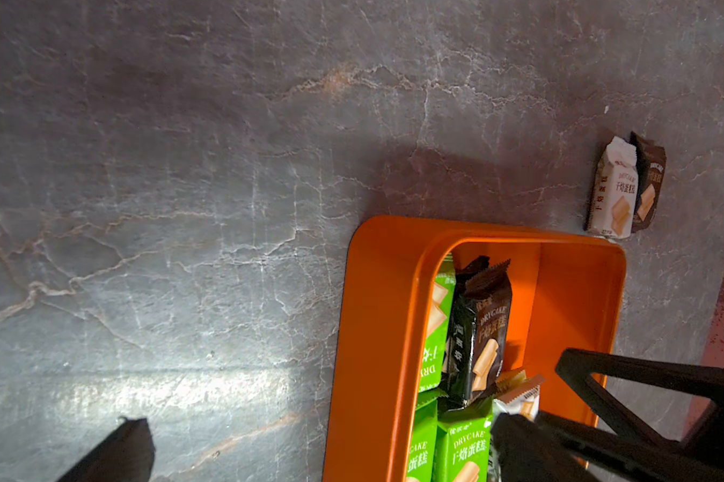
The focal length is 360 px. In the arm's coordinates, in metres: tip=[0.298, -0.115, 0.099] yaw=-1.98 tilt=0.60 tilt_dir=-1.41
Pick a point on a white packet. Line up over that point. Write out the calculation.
White packet: at (616, 189)
Going straight down, the gripper lands at: (229, 316)
Gap right in the picture ≈ 0.335 m
Gap up in the picture ≈ 0.047 m
Picture right, in the arm's axes = (cos(yaw), sin(yaw)) = (cos(-1.98), sin(-1.98)) = (-0.398, -0.917)
Picture up, in the arm's axes = (-sin(yaw), cos(yaw)) = (0.917, -0.398)
Move = gap right × picture right + gap up × picture up = 0.335 × (-0.398, -0.917) + 0.047 × (0.917, -0.398) = (-0.090, -0.326) m
Goal = tip + move = (0.298, -0.115) + (-0.090, -0.326) = (0.208, -0.441) m
Length of the move = √((-0.090)² + (-0.326)²) = 0.338 m
Lined up before the move (within 0.02 m)? 0.338 ≥ 0.02, so no
